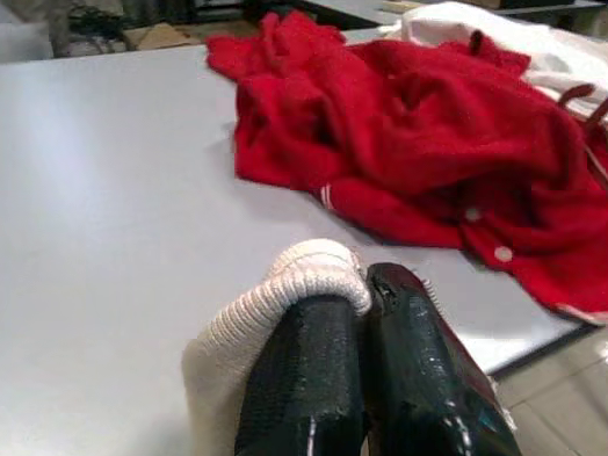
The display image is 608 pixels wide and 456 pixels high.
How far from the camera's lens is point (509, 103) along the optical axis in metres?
0.30

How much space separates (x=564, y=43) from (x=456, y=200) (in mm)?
299

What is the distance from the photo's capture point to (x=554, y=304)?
27.8 centimetres

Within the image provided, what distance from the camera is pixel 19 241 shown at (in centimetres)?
33.6

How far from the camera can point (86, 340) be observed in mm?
258

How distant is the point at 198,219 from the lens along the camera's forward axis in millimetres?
351

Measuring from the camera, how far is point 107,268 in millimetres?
308

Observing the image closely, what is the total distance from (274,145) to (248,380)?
34.3 cm

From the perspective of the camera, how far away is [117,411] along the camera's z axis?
0.22 m

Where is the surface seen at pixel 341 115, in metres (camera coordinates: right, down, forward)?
(0.029, -0.087, 0.370)

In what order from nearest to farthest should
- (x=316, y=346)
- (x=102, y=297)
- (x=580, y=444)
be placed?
1. (x=316, y=346)
2. (x=102, y=297)
3. (x=580, y=444)

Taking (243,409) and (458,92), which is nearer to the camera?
(243,409)

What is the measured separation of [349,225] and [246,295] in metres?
0.27

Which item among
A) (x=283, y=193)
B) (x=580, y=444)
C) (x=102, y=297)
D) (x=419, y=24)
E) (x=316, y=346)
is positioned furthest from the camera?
(x=580, y=444)

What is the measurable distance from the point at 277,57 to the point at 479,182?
33.0 cm

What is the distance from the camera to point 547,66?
454 mm

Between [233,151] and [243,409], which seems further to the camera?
[233,151]

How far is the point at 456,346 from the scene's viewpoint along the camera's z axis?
68mm

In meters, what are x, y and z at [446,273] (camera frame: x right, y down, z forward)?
(0.093, 0.030, 0.307)

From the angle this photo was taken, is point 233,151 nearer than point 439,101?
No

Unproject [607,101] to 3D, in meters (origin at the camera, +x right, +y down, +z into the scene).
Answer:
(0.230, -0.096, 0.355)

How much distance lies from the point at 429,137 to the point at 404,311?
0.25 m

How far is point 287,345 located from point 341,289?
14 millimetres
